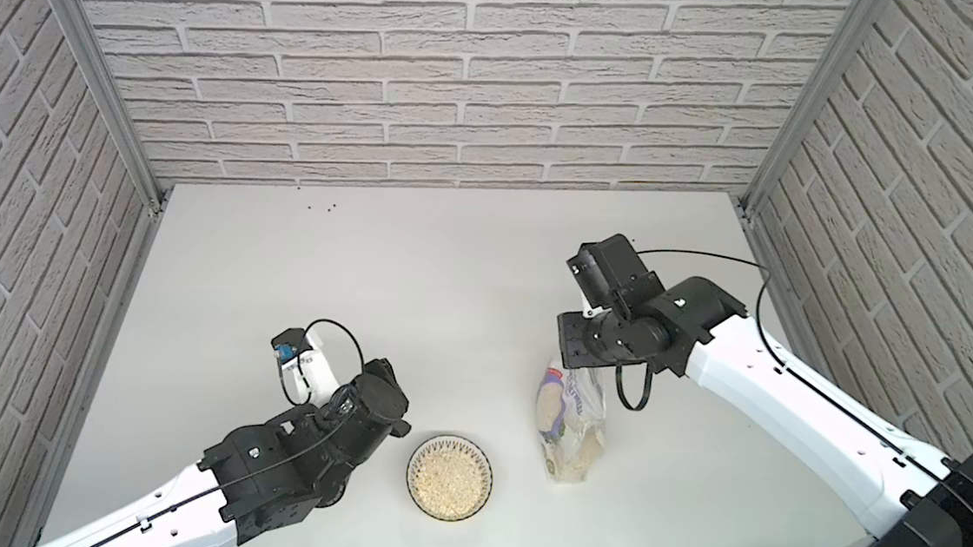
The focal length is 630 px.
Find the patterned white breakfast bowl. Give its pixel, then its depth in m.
(449, 477), 0.827 m
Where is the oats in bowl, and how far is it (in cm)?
(449, 479), 82.7 cm
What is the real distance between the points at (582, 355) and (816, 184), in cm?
65.2
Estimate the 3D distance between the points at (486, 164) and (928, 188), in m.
0.667
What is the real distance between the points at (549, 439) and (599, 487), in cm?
10.0
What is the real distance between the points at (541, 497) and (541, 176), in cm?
60.9
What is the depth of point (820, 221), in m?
1.064
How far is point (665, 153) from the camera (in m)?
1.184
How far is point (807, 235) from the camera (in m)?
1.101
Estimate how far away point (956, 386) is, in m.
0.788
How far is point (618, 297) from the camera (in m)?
0.609
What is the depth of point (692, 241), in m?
1.165
